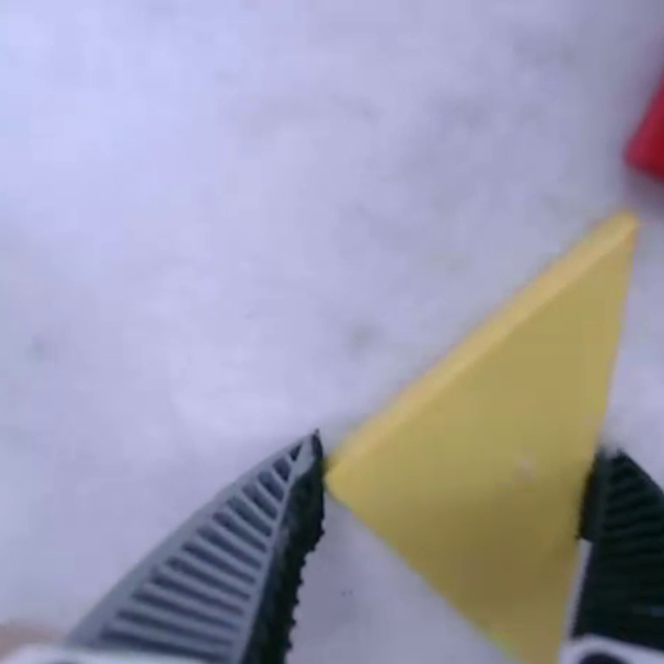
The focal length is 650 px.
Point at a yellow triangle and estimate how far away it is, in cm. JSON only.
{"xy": [466, 473], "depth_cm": 11.3}
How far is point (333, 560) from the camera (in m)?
0.13
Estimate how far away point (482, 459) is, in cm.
11.2
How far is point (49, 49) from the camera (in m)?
0.10
